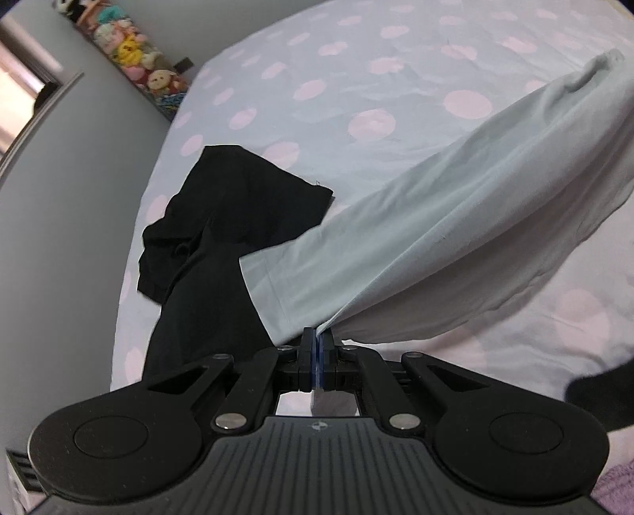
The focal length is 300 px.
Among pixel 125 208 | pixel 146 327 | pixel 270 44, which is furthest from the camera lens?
pixel 125 208

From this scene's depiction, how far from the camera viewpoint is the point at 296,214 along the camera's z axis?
1.198ft

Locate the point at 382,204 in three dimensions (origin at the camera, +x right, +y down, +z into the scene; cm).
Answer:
(7.3, -6.9, 33.1)

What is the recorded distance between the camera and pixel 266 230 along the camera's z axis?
372 mm

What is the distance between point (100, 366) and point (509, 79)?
160.3 cm

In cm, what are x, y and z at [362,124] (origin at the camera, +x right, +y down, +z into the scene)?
(6.4, -20.5, 39.7)

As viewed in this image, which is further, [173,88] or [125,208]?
[173,88]

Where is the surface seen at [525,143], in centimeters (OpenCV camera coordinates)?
(26.1, -15.4, 28.4)

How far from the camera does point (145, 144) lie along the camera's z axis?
1.492 metres

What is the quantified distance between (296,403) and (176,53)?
2183 mm

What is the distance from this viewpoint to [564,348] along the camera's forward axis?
19.4 centimetres

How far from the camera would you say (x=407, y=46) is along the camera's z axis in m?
0.453

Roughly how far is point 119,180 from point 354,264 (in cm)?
154.4

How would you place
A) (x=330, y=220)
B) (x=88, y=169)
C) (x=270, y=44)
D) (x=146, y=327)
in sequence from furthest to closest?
(x=88, y=169)
(x=270, y=44)
(x=146, y=327)
(x=330, y=220)

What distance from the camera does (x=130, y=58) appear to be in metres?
1.227

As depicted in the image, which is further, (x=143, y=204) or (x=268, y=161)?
(x=143, y=204)

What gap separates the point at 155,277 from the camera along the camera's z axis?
415 millimetres

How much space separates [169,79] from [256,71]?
1.364 meters

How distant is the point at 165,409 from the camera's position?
6.0cm

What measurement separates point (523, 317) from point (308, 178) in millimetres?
313

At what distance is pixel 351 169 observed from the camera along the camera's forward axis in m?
0.370

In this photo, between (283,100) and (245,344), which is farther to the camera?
(283,100)

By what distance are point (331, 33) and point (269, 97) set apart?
0.953 ft
